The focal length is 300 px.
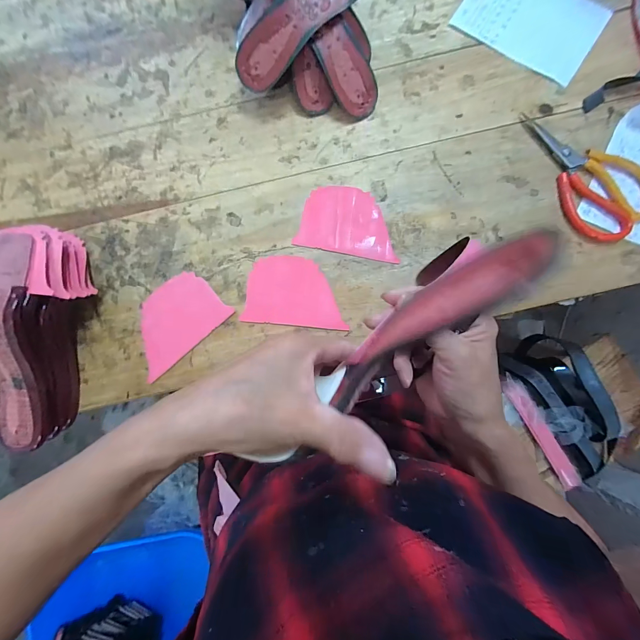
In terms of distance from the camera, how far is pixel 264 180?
408mm

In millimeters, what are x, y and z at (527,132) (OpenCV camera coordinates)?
(274, -248, 402)

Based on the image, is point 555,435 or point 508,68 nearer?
point 508,68

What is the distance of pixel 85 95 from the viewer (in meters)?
0.427

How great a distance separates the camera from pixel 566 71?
16.17 inches

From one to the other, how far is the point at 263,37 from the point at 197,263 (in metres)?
0.281

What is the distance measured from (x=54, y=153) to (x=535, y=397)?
849 millimetres

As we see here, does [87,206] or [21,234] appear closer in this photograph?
[21,234]

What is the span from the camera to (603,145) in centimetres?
40.1

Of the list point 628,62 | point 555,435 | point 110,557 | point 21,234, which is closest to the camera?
point 21,234

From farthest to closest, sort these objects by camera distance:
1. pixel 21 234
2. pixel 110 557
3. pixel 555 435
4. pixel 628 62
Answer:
1. pixel 110 557
2. pixel 555 435
3. pixel 628 62
4. pixel 21 234

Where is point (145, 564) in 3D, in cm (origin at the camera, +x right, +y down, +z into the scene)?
(-59.3, 83.0, 103.3)

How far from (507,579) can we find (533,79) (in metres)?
0.561

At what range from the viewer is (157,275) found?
39.6 cm

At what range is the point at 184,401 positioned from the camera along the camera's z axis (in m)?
0.167

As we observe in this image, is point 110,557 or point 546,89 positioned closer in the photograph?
point 546,89

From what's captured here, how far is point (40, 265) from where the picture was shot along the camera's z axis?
1.084ft

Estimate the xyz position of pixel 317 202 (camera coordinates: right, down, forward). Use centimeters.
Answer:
(-0.4, -15.4, 40.0)

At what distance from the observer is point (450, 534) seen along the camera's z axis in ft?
0.640

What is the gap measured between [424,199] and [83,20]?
55.6 centimetres

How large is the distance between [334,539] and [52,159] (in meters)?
0.570

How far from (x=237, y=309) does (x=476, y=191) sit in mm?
343

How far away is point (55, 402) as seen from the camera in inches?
13.89
